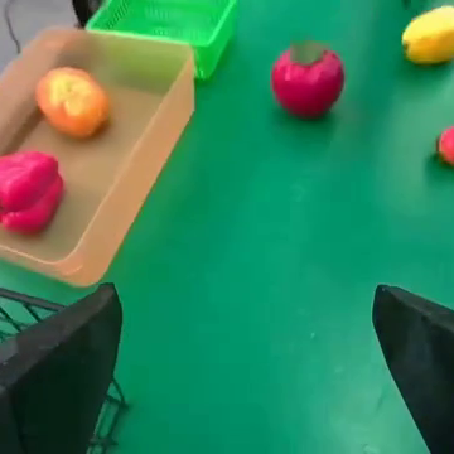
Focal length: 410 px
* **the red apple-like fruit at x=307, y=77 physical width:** 6.7cm
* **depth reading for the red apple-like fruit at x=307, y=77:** 37.5cm
